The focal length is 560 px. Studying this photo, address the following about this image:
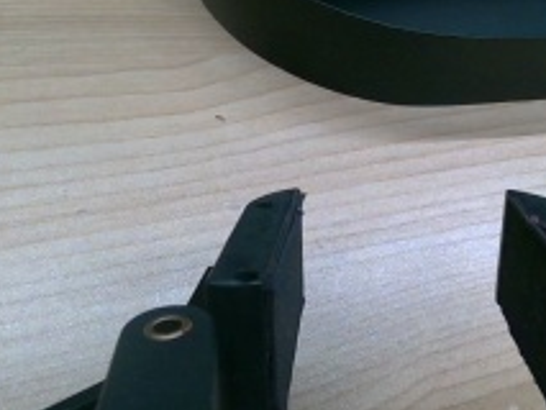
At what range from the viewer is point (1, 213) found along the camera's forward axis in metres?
0.145

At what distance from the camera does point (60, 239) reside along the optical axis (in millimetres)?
142

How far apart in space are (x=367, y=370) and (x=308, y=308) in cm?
2.0

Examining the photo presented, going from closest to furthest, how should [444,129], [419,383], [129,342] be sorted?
1. [129,342]
2. [419,383]
3. [444,129]

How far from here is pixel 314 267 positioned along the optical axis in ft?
0.468

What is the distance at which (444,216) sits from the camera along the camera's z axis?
15.4 cm

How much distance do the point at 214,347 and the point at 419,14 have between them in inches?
6.58

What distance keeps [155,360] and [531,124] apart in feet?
0.511

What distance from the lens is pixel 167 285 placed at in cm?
13.8

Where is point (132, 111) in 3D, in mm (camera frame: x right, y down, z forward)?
(-39, -27, 165)

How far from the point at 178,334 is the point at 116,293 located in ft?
0.233

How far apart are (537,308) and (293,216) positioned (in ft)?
0.137

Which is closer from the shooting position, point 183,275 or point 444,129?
point 183,275

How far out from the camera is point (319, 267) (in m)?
0.143

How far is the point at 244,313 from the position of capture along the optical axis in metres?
0.074

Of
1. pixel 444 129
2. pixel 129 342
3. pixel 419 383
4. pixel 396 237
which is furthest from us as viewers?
pixel 444 129

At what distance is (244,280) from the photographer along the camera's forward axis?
0.247ft

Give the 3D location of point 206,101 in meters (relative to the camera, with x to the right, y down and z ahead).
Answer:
(-0.019, -0.031, 0.170)

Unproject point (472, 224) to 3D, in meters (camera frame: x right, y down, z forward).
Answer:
(0.057, 0.006, 0.153)

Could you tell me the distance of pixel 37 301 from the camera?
134 mm

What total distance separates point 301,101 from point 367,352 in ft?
0.264

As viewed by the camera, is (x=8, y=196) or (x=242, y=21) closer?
(x=8, y=196)
